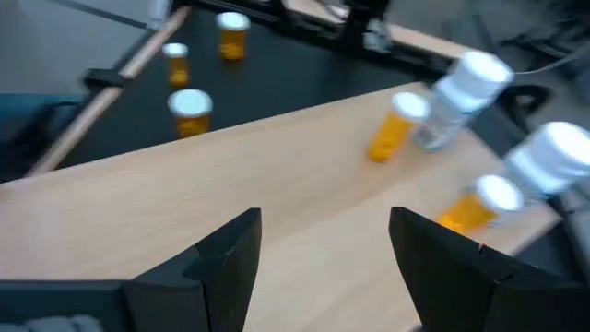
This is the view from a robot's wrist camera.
**If the small round white bottle cap at (189, 101) should be pushed toward the white-capped bottle at (467, 88), do the fingers go on its left or right side in the camera image?
A. right
B. left**
B

**If a tracker's offset is estimated x minus true x (rightward positive), and it put the estimate on the small orange bottle at (410, 110) when the truth was the small round white bottle cap at (189, 101), is the offset positive or negative?
A. positive
B. negative**
A

**If a photographer sorted just the small round white bottle cap at (189, 101) and the small orange bottle at (410, 110) into near and far layers, would the small round white bottle cap at (189, 101) go in the foreground or the background?
A. the background
B. the foreground**
A

**Relative to the white-capped bottle at (467, 88), does the gripper go away from or toward it when sliding slightly left in the camera's view?
A. away from
B. toward**
A

**Would the camera flash's light be weaker by the time it reached the white-capped bottle at (467, 88) than at the small round white bottle cap at (189, 101)?
A. yes
B. no**
B

